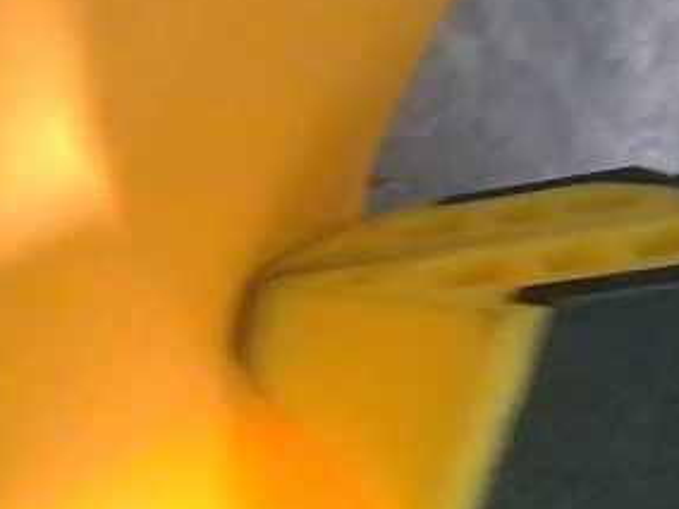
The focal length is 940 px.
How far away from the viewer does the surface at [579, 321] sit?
10.6 centimeters.
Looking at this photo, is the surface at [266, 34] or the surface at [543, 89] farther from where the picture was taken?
The surface at [543, 89].
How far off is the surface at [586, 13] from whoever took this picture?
20.8 centimeters.
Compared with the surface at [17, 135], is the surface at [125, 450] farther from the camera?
Yes.
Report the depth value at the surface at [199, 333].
12.2 centimeters.
